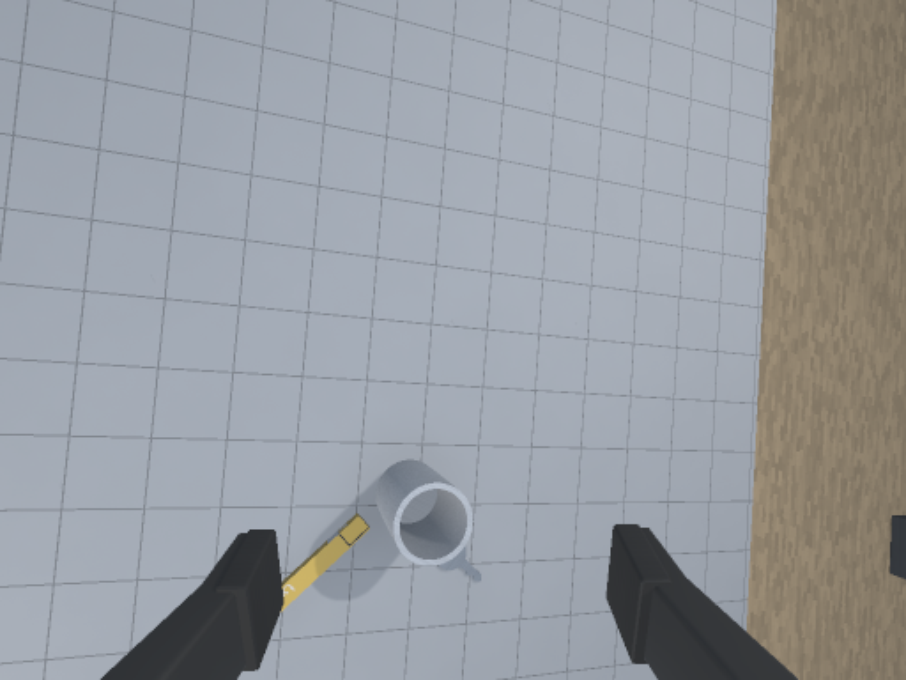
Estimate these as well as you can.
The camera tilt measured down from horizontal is 73°.
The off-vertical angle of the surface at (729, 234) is 90°.
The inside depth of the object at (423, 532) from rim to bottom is 6 centimetres.
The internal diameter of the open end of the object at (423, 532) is 4 centimetres.
